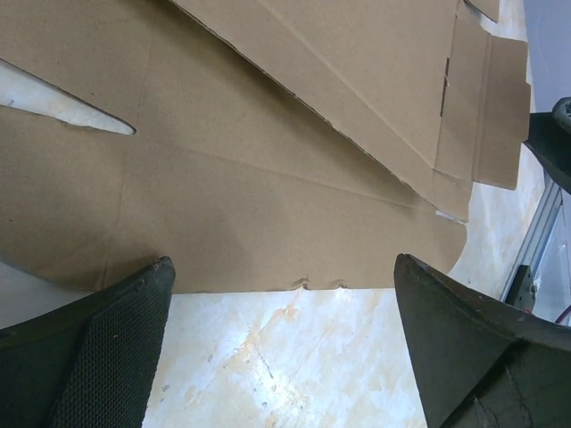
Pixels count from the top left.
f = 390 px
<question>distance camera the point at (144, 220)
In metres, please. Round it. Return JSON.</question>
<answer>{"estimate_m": 0.15}</answer>
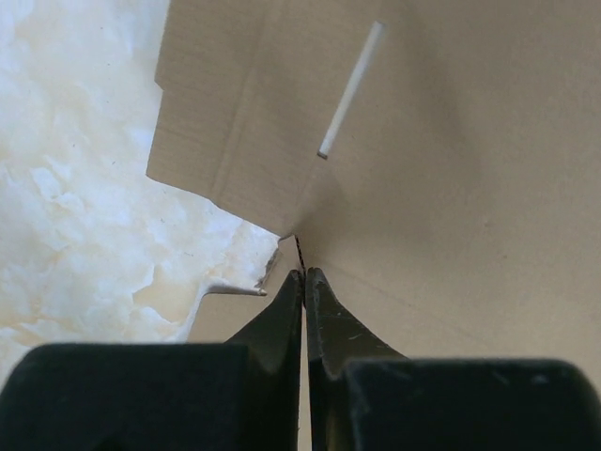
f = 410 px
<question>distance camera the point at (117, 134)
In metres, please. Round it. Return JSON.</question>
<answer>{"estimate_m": 0.18}</answer>
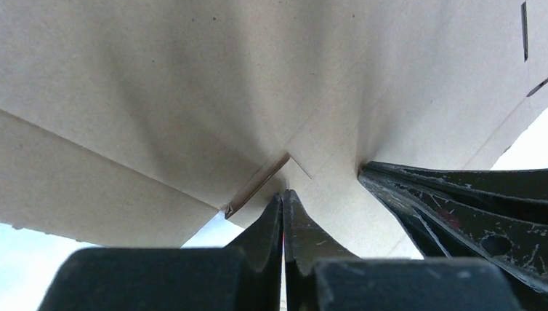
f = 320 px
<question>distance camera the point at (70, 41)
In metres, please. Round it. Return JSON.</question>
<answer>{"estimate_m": 0.09}</answer>
